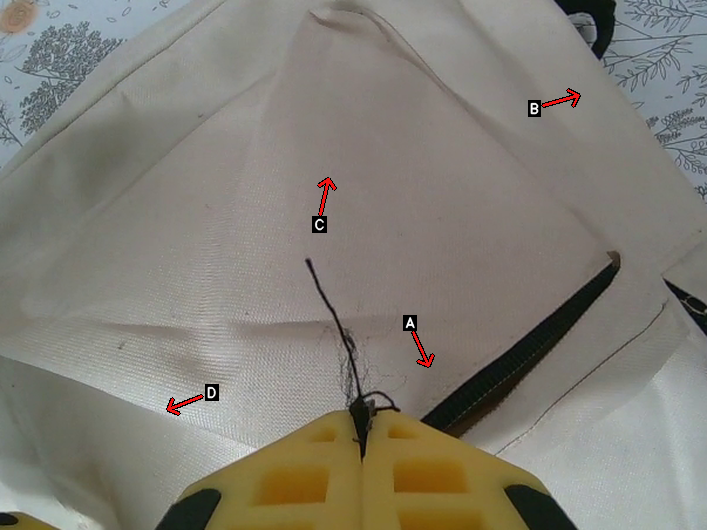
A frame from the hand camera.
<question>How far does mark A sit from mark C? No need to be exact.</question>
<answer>Measured point to point, mark C and mark A are 9cm apart.</answer>
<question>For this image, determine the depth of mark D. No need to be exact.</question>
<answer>In this image, the depth of mark D is roughly 19cm.</answer>
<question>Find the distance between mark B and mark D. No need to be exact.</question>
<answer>Going straight from mark B to mark D covers 23cm.</answer>
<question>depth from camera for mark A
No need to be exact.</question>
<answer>Looking through the camera, mark A is about 19cm away.</answer>
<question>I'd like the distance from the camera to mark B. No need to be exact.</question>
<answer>Measured from the camera, mark B is 21cm away.</answer>
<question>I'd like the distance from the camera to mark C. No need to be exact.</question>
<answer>The camera sees mark C at a depth of 21cm.</answer>
